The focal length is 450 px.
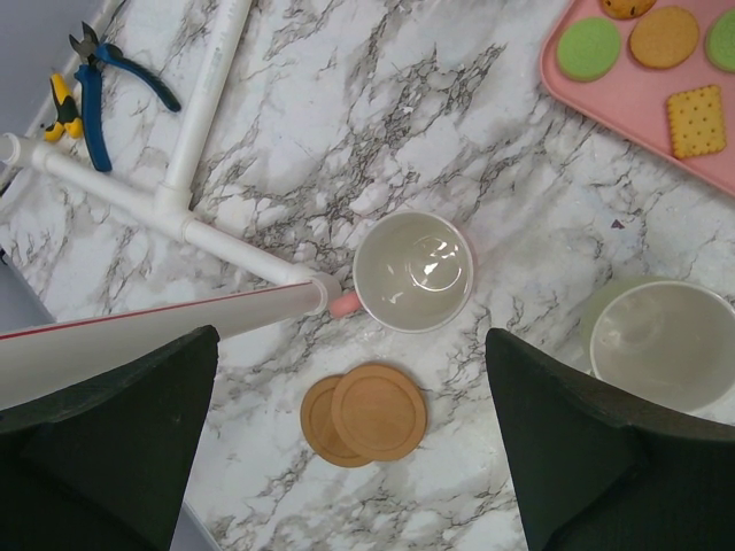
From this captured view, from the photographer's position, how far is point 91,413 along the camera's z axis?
0.267 ft

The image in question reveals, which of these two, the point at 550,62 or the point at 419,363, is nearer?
the point at 550,62

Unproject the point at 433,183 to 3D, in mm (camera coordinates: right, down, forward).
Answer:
(54, -85, 391)

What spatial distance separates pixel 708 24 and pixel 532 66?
11.9 centimetres

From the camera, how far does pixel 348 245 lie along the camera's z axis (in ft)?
1.38

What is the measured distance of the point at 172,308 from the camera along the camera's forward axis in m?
0.22

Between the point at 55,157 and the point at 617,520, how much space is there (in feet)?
1.94

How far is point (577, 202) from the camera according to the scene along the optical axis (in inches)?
14.09

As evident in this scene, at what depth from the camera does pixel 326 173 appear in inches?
16.53

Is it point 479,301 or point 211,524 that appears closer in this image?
point 479,301

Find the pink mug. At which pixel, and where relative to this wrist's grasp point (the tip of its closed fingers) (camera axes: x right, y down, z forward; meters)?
[414,272], offset (0.044, -0.026, 0.245)

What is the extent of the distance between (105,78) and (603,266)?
53.7 cm

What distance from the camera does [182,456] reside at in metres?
0.12

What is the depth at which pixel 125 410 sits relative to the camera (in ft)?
0.30

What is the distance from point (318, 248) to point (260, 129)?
0.13 meters

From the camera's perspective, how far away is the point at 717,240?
0.33 m

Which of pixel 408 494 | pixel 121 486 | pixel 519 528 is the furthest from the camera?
pixel 408 494

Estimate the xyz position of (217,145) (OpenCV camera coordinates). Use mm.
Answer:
(-155, -137, 453)
